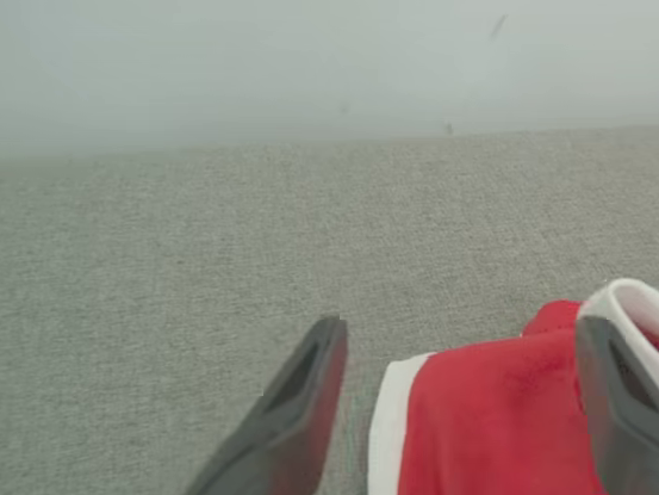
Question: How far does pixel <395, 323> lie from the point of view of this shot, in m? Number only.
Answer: 0.217

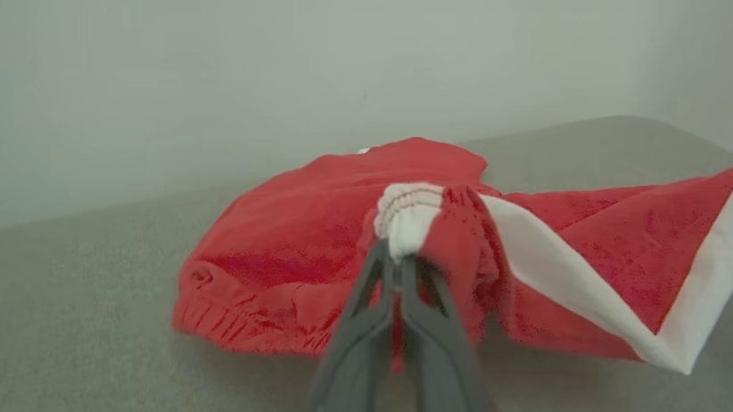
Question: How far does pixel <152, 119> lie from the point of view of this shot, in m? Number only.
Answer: 0.328

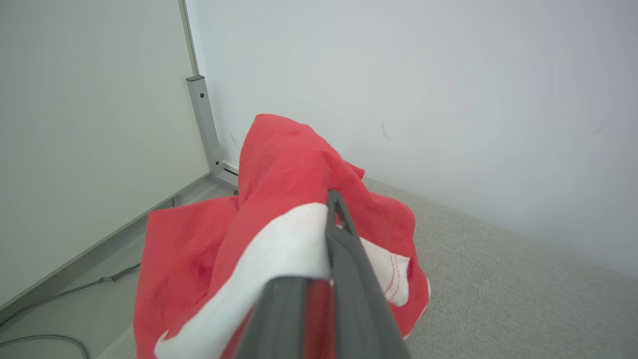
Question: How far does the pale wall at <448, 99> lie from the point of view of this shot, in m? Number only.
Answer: 0.395

